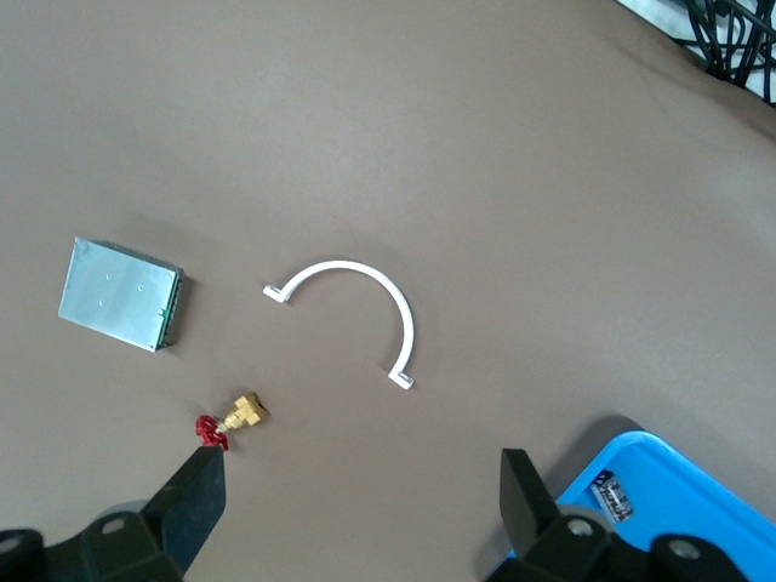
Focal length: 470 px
Q1. How far must I translate sideways so my jaws align with the dark electrolytic capacitor, in meters? Tell me briefly.
A1. Best guess: 0.242 m to the right.

Q2. With respect to the gripper, is the white clamp located on the left or on the right? Tell me briefly.
A2. Looks like left.

Q3. Along the approach axis only, how far from the fingertips to the dark electrolytic capacitor, in meters? Tell me briefly.
A3. 0.323 m in the pointing direction.

Q4. Does pointing the jaws straight at the dark electrolytic capacitor require an upward or a downward shift in the gripper camera image? Tell me briefly.
A4. Looks like down.

Q5. How far forward until the jaws are level with the white clamp, in meters? Tell me briefly.
A5. 0.374 m forward.

